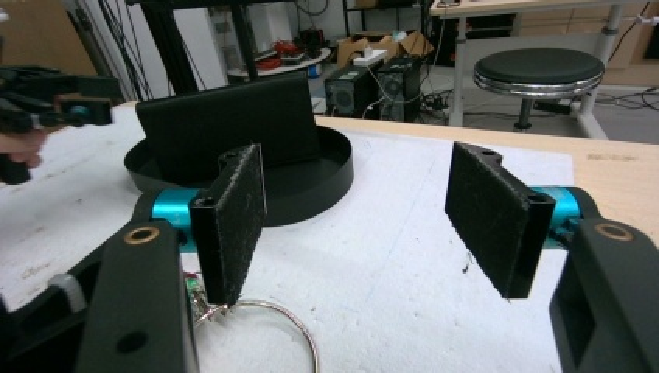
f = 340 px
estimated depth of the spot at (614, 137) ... 58.9 inches
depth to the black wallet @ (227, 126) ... 14.5 inches
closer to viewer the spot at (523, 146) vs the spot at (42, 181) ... The spot at (523, 146)
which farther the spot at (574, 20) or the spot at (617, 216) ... The spot at (574, 20)
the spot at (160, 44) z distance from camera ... 52.3 inches
